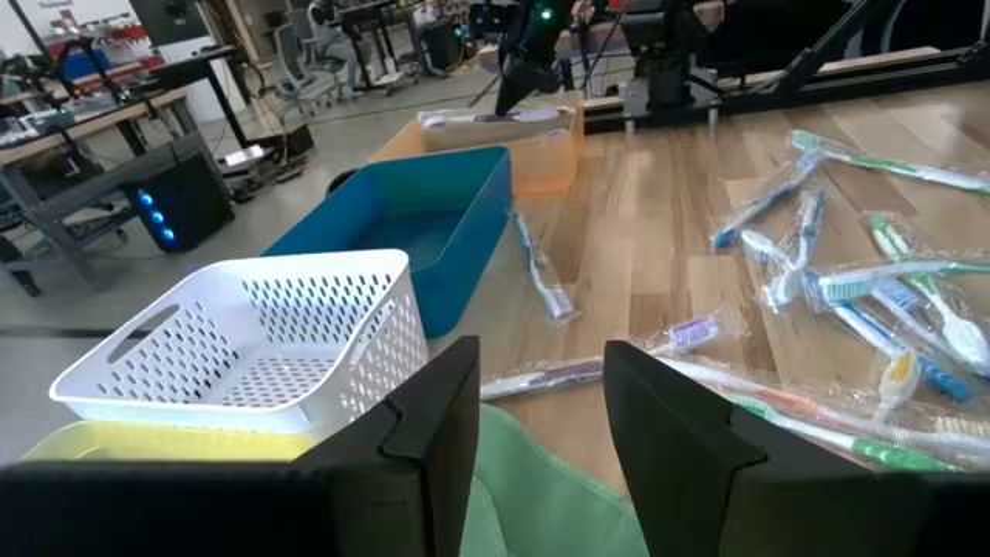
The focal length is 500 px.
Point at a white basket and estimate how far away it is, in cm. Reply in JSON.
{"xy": [286, 341], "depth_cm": 41.9}
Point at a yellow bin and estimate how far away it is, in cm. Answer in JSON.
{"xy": [87, 440], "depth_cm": 29.0}
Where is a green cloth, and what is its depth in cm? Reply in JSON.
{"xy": [545, 512], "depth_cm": 25.3}
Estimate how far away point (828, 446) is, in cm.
24.1
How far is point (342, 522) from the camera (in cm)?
3.6
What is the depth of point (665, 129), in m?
0.68
